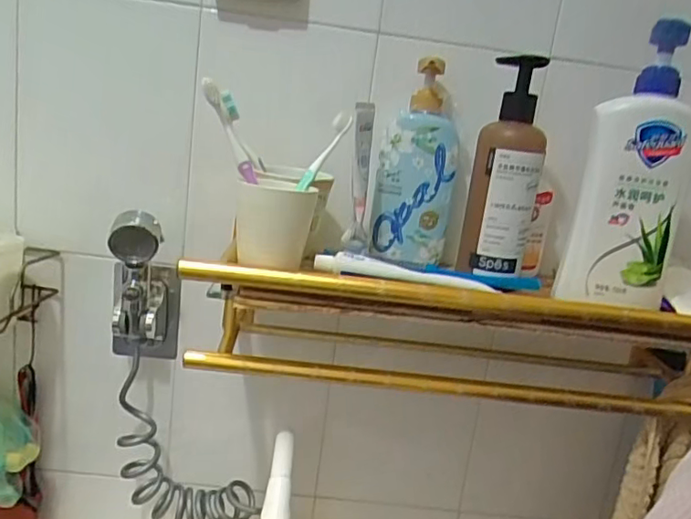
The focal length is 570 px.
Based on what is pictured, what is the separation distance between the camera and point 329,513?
0.785 m

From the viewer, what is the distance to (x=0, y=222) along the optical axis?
741mm

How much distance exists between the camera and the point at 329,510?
0.785 metres

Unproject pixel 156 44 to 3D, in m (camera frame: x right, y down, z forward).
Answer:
(-0.260, -0.296, 0.787)

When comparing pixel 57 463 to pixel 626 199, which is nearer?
pixel 626 199

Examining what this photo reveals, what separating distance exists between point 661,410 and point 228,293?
0.463m

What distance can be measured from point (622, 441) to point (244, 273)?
24.52 inches

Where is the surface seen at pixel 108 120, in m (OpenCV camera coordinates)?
(-0.393, -0.231, 0.947)

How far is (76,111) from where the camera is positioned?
0.920m

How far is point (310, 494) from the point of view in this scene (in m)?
0.780

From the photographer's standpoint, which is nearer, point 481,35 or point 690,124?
point 690,124

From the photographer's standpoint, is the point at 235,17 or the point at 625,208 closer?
the point at 625,208

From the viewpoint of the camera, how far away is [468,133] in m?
0.666

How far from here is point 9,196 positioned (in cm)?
74.1

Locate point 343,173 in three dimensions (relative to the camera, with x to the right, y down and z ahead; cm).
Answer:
(-0.2, -9.5, 62.7)

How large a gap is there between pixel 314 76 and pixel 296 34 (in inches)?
5.39

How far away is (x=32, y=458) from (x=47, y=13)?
1.831 ft

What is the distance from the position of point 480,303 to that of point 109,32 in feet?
1.986

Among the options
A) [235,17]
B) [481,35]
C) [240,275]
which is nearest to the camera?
[240,275]

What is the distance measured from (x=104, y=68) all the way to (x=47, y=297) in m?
0.351

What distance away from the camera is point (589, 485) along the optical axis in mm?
808

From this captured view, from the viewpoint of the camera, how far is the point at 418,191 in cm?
64.3

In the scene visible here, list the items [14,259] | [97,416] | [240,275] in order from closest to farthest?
[240,275] < [14,259] < [97,416]
